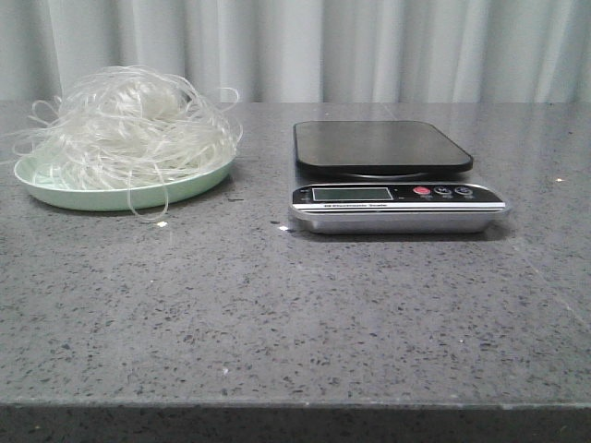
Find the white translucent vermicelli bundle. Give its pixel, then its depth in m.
(126, 127), 0.343 m
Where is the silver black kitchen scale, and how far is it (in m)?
(376, 177), 0.343 m
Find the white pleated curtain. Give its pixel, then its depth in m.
(272, 52), 0.804 m
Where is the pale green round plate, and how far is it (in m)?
(105, 183), 0.344 m
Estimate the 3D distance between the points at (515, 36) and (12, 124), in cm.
88.8
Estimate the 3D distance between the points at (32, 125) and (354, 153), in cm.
58.2
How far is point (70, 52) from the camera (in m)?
0.74
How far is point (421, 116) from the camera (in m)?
0.83
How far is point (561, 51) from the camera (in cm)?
72.6
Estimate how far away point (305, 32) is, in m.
0.72
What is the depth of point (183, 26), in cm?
78.1
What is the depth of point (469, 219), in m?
0.29
